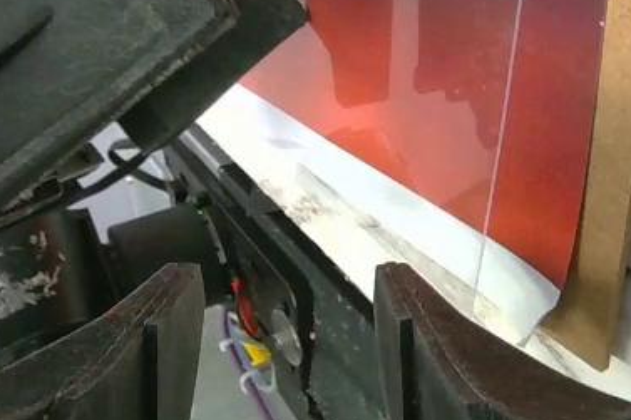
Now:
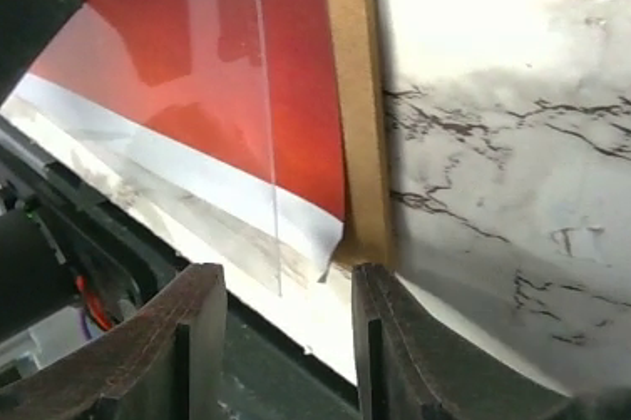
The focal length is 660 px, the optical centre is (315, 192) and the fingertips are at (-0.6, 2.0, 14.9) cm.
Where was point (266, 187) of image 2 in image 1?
[475, 235]
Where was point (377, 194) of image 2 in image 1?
[613, 270]
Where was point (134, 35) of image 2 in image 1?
[341, 57]
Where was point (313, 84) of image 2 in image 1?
[560, 143]
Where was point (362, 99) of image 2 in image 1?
[619, 168]
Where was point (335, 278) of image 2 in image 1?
[536, 344]
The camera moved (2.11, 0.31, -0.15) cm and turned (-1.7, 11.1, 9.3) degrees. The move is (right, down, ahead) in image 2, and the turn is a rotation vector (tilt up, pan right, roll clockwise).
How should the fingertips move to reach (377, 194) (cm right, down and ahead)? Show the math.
Match in image 1: (613, 270)
Lens distortion: small
With the camera's turn undone = (613, 270) rotated by (1.7, -11.1, -9.3) degrees = (476, 210)
Parallax in x = 476 - 377 = 99 px
Pixels from centre = 476 - 315 = 161 px
Depth = (focal length * move right - pixels from centre * move ahead) / parallax = (660 * 2.11 - 161 * (-0.15)) / 99 = (1392.6 - (-24.15)) / 99 = 1416.75 / 99 = 14.3 cm
Right of the camera = (x - centre x) * depth / focal length = (377 - 315) * 14.3 / 660 = 1.3 cm
Down from the camera = (y - centre y) * depth / focal length = (194 - 192) * 14.3 / 660 = 0.0 cm
Offset = (right, down, depth) - fingertips = (1.3, 0.0, 14.3) - (-0.6, 2.0, 14.9) = (1.9, -2.0, -0.6) cm
Would closing now pinch that exact spot? maybe
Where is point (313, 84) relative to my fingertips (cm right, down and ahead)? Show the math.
Match in image 1: (560, 143)
Lens distortion: small
With the camera's turn undone = (560, 143) rotated by (1.7, -11.1, -9.3) degrees = (412, 99)
Parallax in x = 412 - 313 = 99 px
Pixels from centre = 412 - 315 = 97 px
Depth = (focal length * move right - pixels from centre * move ahead) / parallax = (660 * 2.11 - 97 * (-0.15)) / 99 = (1392.6 - (-14.55)) / 99 = 1407.15 / 99 = 14.2 cm
Right of the camera = (x - centre x) * depth / focal length = (313 - 315) * 14.2 / 660 = 0.0 cm
Down from the camera = (y - centre y) * depth / focal length = (84 - 192) * 14.2 / 660 = -2.3 cm
Offset = (right, down, depth) - fingertips = (0.0, -2.3, 14.2) - (-0.6, 2.0, 14.9) = (0.6, -4.3, -0.7) cm
Would closing now pinch that exact spot? no
